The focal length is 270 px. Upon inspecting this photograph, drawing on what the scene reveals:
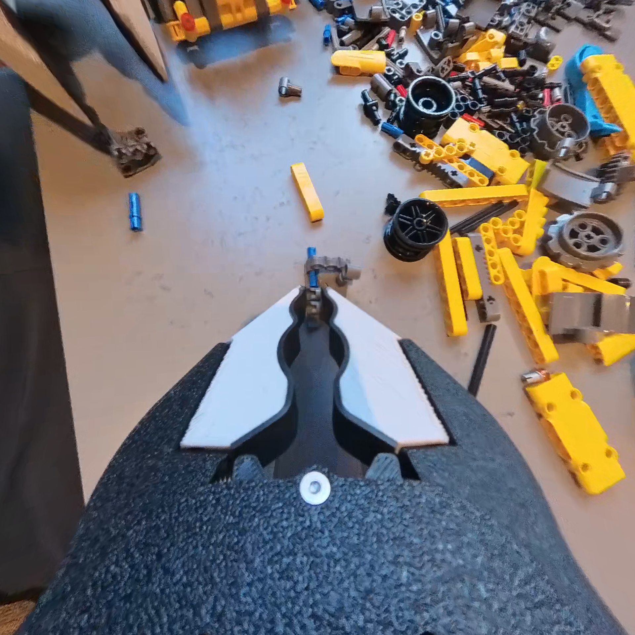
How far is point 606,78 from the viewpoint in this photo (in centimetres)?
18.3

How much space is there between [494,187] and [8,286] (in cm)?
37.8

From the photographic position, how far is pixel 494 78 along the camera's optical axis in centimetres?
19.2

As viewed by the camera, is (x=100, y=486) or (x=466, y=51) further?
(x=466, y=51)

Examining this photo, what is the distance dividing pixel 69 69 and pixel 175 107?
0.247ft

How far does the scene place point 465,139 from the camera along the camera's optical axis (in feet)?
0.579

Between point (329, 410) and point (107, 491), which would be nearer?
point (107, 491)

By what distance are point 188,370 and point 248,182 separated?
12.0 cm

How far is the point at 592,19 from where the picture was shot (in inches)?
8.34

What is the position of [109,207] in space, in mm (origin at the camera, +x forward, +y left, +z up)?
(159, 124, 65)

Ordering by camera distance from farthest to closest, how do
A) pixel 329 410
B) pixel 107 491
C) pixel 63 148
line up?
pixel 63 148 → pixel 329 410 → pixel 107 491

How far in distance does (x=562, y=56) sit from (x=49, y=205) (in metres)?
0.381

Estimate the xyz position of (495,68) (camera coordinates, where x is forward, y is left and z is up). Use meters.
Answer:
(0.189, -0.127, 0.177)

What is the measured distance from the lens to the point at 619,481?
0.143 metres

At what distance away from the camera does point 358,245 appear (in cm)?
16.4

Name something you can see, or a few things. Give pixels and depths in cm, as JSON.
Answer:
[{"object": "blue pin", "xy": [314, 278], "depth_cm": 14.8}]

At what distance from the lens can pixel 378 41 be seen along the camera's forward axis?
0.194 metres

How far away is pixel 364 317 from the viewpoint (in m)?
0.110
